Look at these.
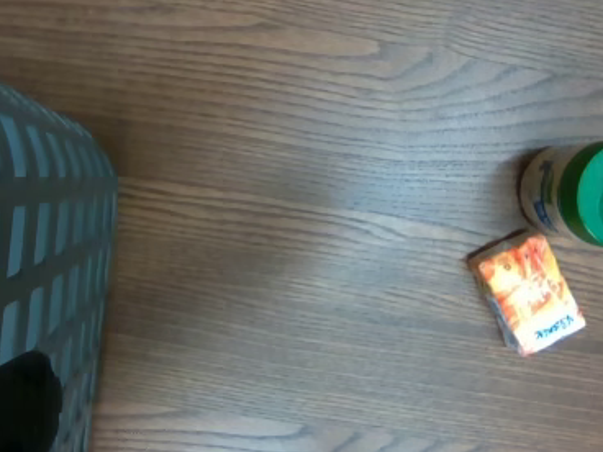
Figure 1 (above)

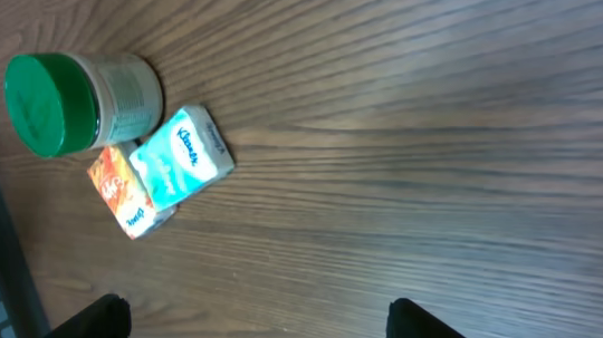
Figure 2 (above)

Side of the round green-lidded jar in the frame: left.
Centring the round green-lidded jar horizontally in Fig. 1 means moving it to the left.
